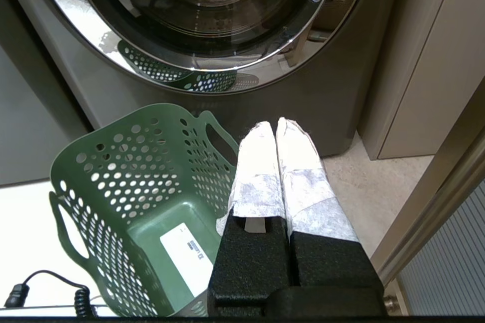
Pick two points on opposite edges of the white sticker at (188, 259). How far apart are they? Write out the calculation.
True size ≈ 6.9 cm
Opposite edges: (176, 267), (203, 251)
Apparent size = sqrt((203 - 176)^2 + (267 - 251)^2) = 31 px
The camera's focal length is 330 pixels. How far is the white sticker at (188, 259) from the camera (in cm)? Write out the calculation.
Depth = focal length * true size / apparent size = 330 * 6.9 / 31 = 73.5 cm
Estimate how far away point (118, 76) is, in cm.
63.8
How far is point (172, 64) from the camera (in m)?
0.596
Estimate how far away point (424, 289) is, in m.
0.489
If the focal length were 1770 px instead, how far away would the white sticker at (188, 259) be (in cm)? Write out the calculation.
Depth = focal length * true size / apparent size = 1770 * 6.9 / 31 = 394.0 cm
